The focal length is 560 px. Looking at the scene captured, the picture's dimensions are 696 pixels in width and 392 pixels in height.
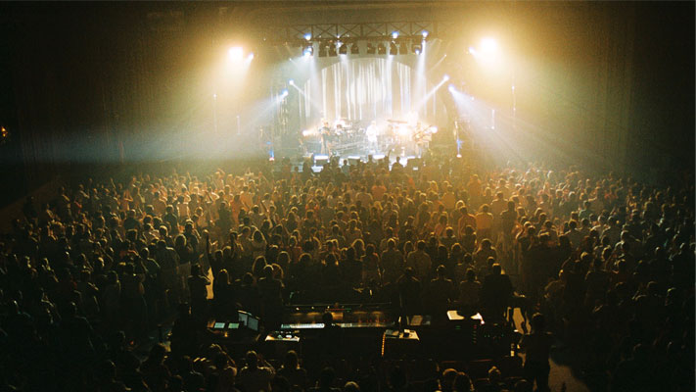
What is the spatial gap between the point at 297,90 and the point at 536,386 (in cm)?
3130

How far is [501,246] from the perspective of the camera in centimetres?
1209

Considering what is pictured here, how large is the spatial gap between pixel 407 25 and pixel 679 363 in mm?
25170

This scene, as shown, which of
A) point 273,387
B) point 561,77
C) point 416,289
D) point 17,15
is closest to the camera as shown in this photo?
point 273,387

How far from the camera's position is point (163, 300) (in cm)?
970

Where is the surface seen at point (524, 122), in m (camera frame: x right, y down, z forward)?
(7.91, -3.27, 25.17)

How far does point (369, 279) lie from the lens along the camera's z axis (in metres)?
9.03

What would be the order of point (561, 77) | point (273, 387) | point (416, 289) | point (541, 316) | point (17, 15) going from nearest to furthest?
point (273, 387) < point (541, 316) < point (416, 289) < point (17, 15) < point (561, 77)

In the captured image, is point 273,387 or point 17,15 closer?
point 273,387

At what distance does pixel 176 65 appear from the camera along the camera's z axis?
22.4m

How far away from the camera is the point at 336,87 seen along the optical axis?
40.4 metres

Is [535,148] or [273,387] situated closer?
[273,387]

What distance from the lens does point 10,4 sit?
15602 millimetres

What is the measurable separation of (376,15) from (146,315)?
1858 centimetres

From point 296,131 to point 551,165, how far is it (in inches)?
648

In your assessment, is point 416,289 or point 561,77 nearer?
point 416,289

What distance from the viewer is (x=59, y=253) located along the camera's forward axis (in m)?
8.99

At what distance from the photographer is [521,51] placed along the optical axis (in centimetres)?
2362

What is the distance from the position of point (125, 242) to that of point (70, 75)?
11264 millimetres

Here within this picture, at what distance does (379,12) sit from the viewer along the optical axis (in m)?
23.9

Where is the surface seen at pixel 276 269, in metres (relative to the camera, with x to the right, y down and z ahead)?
(-1.06, 1.10, 8.31)

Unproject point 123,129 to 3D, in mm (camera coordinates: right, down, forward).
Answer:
(-8249, -2431, 20641)

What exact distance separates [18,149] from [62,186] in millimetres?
1711
